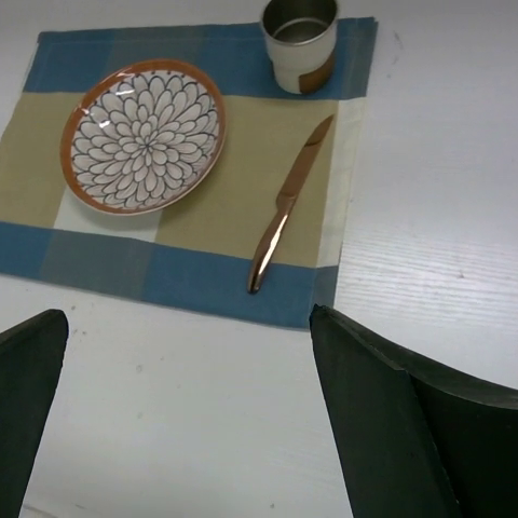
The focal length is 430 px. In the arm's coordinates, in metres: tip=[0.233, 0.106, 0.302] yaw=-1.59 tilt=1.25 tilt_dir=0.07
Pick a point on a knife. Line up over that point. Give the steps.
Knife: pixel (285, 200)
Where the gripper would land: (277, 385)
Offset right in the image ≈ 0.022 m
Offset up in the image ≈ 0.185 m
Image right, in the arm's axes = (cos(yaw), sin(yaw)) = (cos(-1.59), sin(-1.59)) = (-0.019, -1.000)
Image up, in the arm's axes = (-sin(yaw), cos(yaw)) = (1.000, -0.019)
Move = offset right × image right + offset up × image up = 0.022 × (-0.019, -1.000) + 0.185 × (1.000, -0.019) = (0.185, -0.026) m
New position = tip + move = (0.233, 0.106) + (0.185, -0.026) = (0.418, 0.080) m
Distance to move = √(0.185² + (-0.026)²) = 0.187 m
Lined up already (within 0.02 m)? 0.187 ≥ 0.02, so no
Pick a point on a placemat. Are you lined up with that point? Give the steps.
Placemat: pixel (180, 256)
Where the gripper would land: (277, 385)
Offset right in the image ≈ -0.094 m
Offset up in the image ≈ 0.136 m
Image right, in the arm's axes = (cos(yaw), sin(yaw)) = (cos(-1.59), sin(-1.59)) = (-0.019, -1.000)
Image up, in the arm's axes = (-sin(yaw), cos(yaw)) = (1.000, -0.019)
Move = offset right × image right + offset up × image up = -0.094 × (-0.019, -1.000) + 0.136 × (1.000, -0.019) = (0.138, 0.091) m
New position = tip + move = (0.233, 0.106) + (0.138, 0.091) = (0.371, 0.197) m
Distance to move = √(0.138² + 0.091²) = 0.165 m
Lined up (within 0.02 m)? 0.165 ≥ 0.02, so no
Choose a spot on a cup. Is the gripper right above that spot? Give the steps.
Cup: pixel (300, 27)
Where the gripper would land: (277, 385)
Offset right in the image ≈ 0.059 m
Offset up in the image ≈ 0.371 m
Image right, in the arm's axes = (cos(yaw), sin(yaw)) = (cos(-1.59), sin(-1.59)) = (-0.019, -1.000)
Image up, in the arm's axes = (-sin(yaw), cos(yaw)) = (1.000, -0.019)
Move = offset right × image right + offset up × image up = 0.059 × (-0.019, -1.000) + 0.371 × (1.000, -0.019) = (0.370, -0.066) m
New position = tip + move = (0.233, 0.106) + (0.370, -0.066) = (0.603, 0.040) m
Distance to move = √(0.370² + (-0.066)²) = 0.376 m
Lined up (within 0.02 m)? 0.376 ≥ 0.02, so no
